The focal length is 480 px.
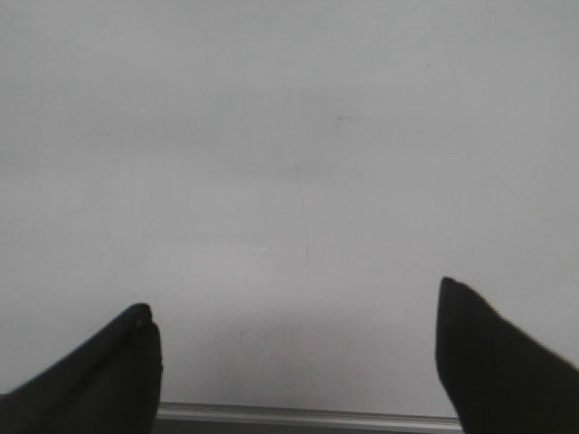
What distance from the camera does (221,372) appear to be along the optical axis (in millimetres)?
381

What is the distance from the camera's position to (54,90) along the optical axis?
28.2 cm

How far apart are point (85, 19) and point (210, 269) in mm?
173

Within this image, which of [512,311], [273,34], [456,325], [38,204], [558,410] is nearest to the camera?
[558,410]

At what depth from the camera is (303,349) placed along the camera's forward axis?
365mm

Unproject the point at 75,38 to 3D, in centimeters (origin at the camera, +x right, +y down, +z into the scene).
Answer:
(-12.0, -10.0, 26.7)

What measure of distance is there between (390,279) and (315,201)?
79 mm

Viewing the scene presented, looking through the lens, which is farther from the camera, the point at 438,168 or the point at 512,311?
the point at 512,311

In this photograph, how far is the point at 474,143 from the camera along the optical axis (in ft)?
0.93

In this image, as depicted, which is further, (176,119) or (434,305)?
(434,305)

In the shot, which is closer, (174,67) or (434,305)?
(174,67)

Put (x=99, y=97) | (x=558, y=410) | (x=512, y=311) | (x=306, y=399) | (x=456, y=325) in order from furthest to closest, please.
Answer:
(x=306, y=399), (x=512, y=311), (x=99, y=97), (x=456, y=325), (x=558, y=410)

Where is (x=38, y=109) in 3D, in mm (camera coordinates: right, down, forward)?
(-151, -64, 288)

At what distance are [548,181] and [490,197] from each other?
3.4 cm

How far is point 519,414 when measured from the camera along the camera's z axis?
7.9 centimetres

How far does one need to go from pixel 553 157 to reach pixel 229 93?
19.6 centimetres

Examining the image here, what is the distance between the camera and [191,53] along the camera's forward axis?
26.8 centimetres

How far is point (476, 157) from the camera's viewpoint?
0.943ft

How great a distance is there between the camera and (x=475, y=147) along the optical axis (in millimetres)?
285

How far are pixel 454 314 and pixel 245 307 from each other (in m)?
0.26

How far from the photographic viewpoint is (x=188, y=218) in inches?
12.54

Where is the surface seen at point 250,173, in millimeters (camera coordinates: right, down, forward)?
(-24, -27, 301)

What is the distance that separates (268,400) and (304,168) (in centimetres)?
20.4
